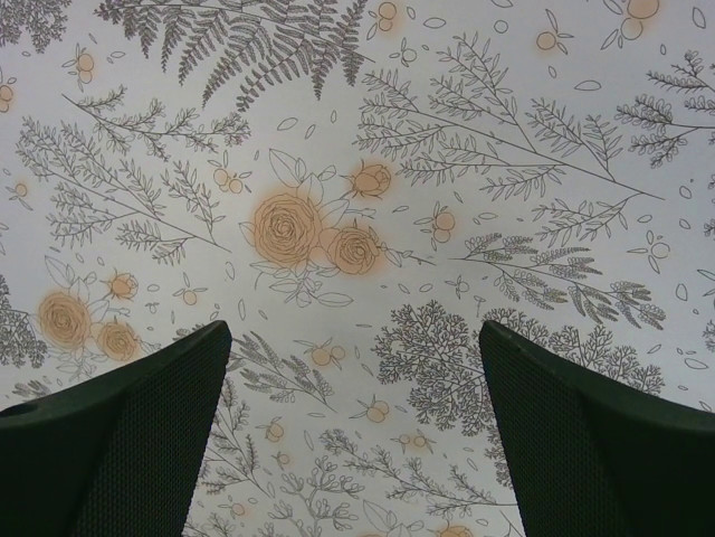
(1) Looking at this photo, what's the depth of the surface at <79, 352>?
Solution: 0.295 metres
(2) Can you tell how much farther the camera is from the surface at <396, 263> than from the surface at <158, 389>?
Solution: 0.146 metres
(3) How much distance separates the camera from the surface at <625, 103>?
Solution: 0.206 metres
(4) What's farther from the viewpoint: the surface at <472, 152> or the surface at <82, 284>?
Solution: The surface at <82, 284>
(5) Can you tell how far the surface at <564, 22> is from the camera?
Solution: 0.205 metres
